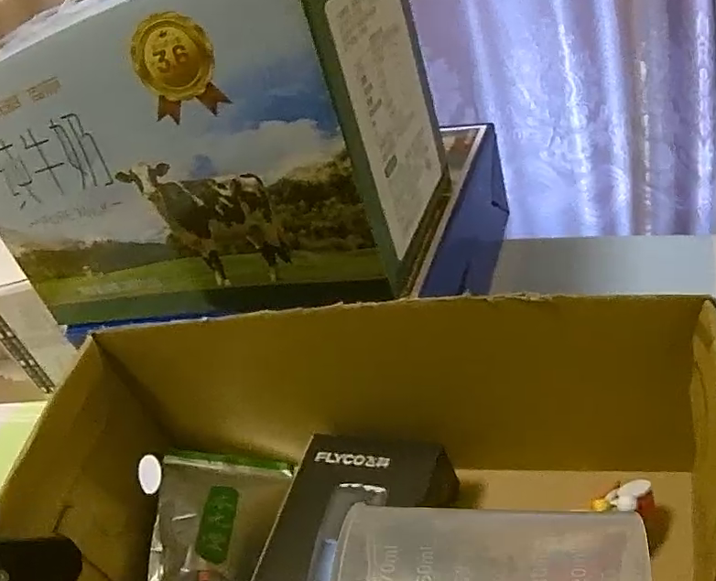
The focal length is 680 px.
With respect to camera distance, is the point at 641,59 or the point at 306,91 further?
the point at 641,59

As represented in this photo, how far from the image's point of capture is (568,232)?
1451 millimetres

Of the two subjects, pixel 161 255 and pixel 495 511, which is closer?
pixel 495 511

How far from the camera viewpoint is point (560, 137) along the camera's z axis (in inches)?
52.11

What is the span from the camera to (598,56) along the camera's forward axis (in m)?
1.19

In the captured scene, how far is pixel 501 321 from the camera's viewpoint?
297mm

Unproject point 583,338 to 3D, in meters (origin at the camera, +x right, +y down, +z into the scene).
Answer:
(0.099, 0.020, 0.289)

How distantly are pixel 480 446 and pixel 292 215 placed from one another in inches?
6.24

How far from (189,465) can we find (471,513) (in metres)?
0.31

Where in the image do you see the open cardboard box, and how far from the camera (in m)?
(397, 372), 0.338 m

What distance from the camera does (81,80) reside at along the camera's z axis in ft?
1.07

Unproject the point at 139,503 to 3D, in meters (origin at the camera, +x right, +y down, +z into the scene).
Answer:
(-0.141, 0.125, 0.400)

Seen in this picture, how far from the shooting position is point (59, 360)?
0.53 m

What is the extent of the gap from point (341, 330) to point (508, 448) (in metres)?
0.11

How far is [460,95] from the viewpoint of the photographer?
135.8 centimetres

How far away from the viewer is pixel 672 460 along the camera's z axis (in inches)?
12.82

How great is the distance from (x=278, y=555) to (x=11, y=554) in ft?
0.51

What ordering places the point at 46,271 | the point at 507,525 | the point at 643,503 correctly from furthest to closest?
1. the point at 46,271
2. the point at 643,503
3. the point at 507,525
